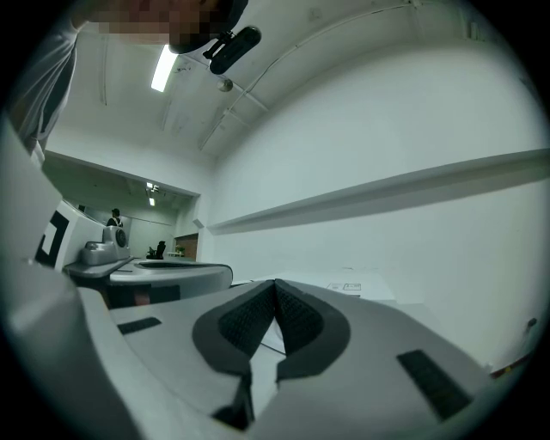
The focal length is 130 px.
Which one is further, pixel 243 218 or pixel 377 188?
pixel 243 218

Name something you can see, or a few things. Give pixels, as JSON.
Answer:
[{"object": "ceiling tube", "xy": [161, 70]}]

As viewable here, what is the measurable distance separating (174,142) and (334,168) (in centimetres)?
297.2

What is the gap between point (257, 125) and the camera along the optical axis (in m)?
1.638

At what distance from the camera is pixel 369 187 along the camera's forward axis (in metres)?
0.684

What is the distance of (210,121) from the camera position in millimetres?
1866

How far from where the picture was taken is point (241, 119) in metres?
1.668

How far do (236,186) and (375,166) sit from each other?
4.974 feet

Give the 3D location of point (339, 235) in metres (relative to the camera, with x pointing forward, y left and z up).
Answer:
(0.842, -0.441, -0.116)

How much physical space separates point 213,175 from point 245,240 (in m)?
1.739

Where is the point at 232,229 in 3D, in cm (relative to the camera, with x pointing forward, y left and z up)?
(183.1, 62.6, -15.6)

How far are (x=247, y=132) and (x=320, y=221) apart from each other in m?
1.786

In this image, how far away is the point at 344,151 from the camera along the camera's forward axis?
2.487ft

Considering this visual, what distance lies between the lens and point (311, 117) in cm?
99.7

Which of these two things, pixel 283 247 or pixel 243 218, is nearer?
pixel 283 247

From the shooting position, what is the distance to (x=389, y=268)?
583 mm

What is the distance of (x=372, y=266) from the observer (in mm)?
654

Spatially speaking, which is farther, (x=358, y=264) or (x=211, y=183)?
(x=211, y=183)
